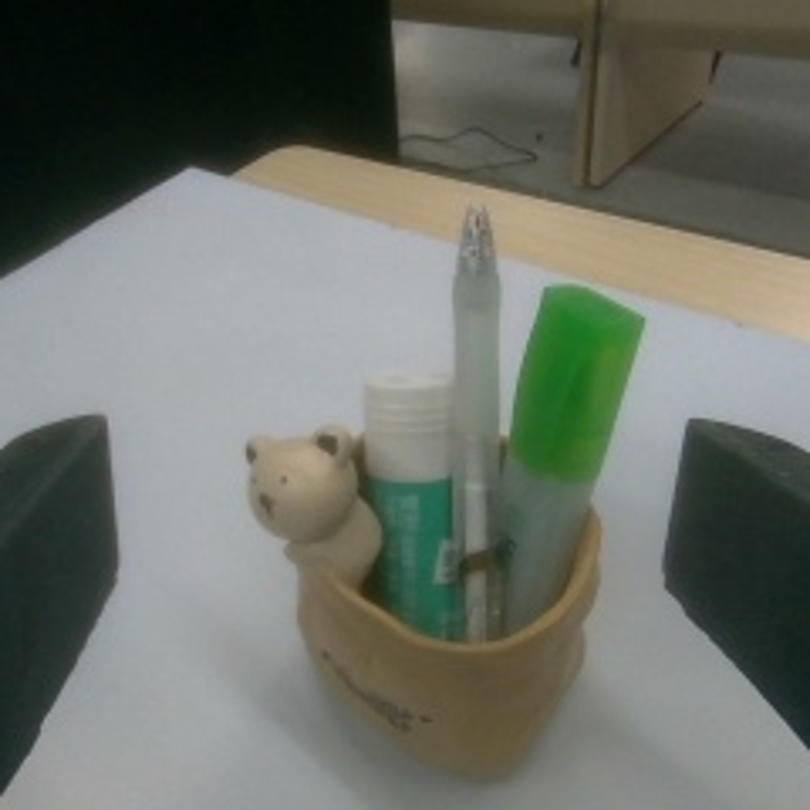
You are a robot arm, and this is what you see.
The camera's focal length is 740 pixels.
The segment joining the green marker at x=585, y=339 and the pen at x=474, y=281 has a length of 1 inch.
